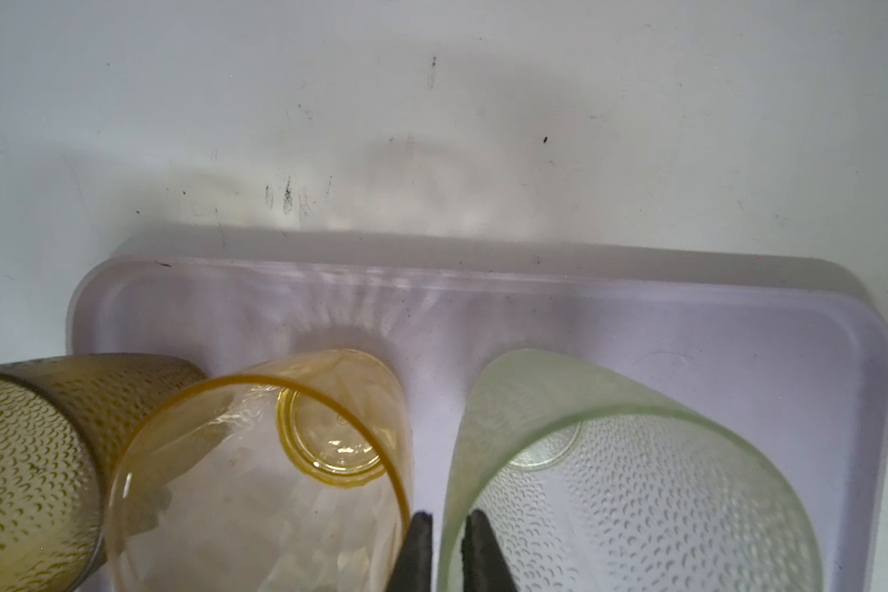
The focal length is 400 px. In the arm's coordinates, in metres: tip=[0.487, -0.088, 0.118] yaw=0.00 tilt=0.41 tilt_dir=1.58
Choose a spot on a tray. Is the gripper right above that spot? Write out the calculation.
Tray: at (780, 362)
Spot straight below the gripper: (442, 403)
Error right in the image ~ 0.159 m
Error up in the image ~ 0.019 m
Image right, in the arm's axes = (cos(yaw), sin(yaw)) = (cos(0.00), sin(0.00)) = (1.000, 0.000)
Image up, in the arm's axes = (-sin(yaw), cos(yaw)) = (0.000, 1.000)
Move = error right * image right + error up * image up = 0.159 * (1.000, 0.000) + 0.019 * (0.000, 1.000) = (0.159, 0.019) m
Target = tip + move = (0.487, -0.088) + (0.159, 0.019) = (0.646, -0.069) m
Length of the move = sqrt(0.159**2 + 0.019**2) = 0.160 m
Lined up (within 0.02 m)? 0.160 >= 0.02, so no
